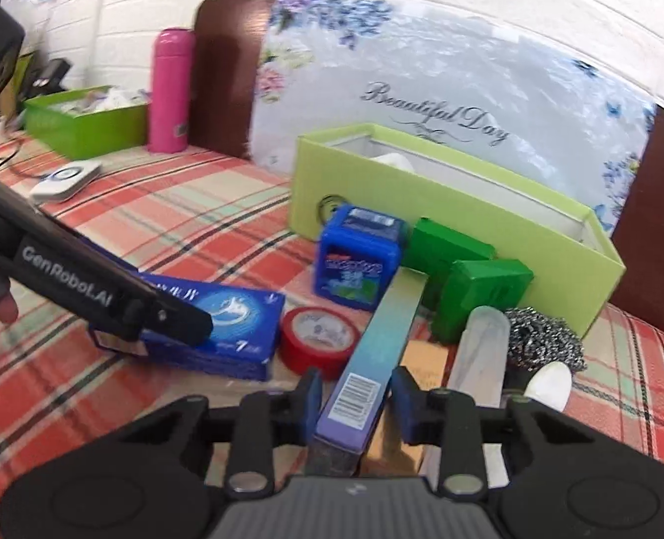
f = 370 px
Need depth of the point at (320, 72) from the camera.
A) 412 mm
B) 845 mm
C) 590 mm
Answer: A
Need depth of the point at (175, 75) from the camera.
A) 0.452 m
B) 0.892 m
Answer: A
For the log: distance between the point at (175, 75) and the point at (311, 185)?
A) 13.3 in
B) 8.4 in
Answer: A
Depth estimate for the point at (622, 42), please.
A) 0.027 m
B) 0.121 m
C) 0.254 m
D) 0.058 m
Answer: C
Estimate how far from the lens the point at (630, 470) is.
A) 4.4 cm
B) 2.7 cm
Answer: A
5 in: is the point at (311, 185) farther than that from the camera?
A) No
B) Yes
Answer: B
